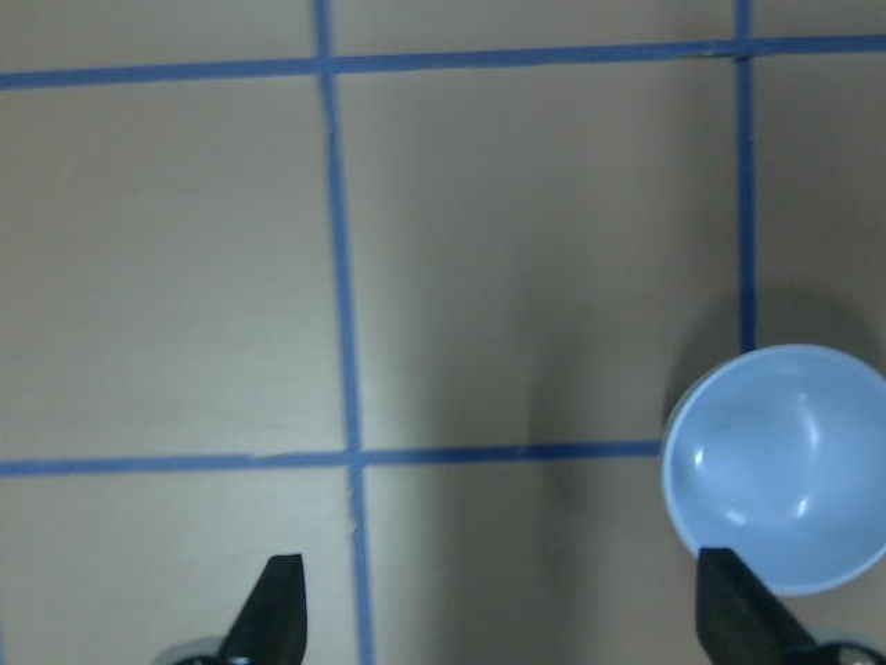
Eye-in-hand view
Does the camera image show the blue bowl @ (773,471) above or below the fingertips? above
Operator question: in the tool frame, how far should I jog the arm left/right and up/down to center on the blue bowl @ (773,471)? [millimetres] right by 182 mm and down by 50 mm
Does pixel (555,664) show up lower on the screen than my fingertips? yes
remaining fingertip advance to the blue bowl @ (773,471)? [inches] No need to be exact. about 9 in
